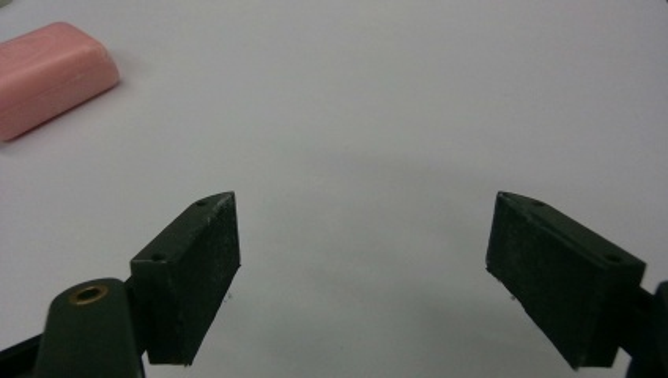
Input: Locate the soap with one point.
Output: [48, 74]
